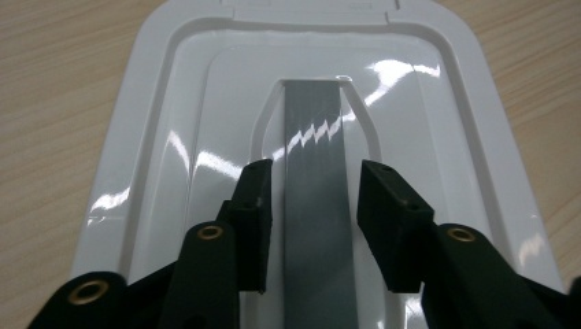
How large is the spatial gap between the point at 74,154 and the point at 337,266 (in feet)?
0.398

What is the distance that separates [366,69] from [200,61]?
0.277 ft

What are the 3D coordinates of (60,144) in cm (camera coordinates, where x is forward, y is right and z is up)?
(13.1, -10.2, 0.9)

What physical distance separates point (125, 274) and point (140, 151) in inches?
1.97

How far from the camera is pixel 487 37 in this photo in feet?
0.539

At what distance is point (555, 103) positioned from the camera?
0.149 meters

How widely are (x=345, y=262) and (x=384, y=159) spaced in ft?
0.156

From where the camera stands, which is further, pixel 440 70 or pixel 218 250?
pixel 440 70

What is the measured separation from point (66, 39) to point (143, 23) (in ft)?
0.136

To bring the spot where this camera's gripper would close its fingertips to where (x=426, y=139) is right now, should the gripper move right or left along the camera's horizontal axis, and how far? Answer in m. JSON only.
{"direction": "right", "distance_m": 0.053}

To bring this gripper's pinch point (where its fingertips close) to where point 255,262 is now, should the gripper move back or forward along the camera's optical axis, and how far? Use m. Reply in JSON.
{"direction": "back", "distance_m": 0.038}

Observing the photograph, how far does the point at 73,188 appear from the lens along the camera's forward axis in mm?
124

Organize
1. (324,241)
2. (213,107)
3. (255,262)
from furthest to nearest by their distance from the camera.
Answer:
(213,107) > (324,241) > (255,262)

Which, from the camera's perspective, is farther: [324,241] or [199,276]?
[324,241]

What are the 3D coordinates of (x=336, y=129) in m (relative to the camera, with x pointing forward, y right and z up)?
(0.122, 0.019, 0.014)

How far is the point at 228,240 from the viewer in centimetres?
6.3

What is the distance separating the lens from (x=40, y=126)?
0.134 metres

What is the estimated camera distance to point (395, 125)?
13.8 cm

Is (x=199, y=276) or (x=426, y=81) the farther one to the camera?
(x=426, y=81)

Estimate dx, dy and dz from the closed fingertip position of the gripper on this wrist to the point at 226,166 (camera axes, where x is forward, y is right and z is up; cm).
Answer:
(1.5, -3.8, 0.6)

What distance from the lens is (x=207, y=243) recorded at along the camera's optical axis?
0.206ft

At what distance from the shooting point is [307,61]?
0.152 m

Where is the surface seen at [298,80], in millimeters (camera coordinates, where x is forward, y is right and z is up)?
(143, 4, 40)

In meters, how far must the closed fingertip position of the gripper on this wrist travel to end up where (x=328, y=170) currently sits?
0.006

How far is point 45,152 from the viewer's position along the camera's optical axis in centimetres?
12.9

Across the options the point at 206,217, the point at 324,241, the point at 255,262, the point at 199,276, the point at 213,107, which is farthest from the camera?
the point at 213,107

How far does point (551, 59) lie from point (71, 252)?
24.9 centimetres
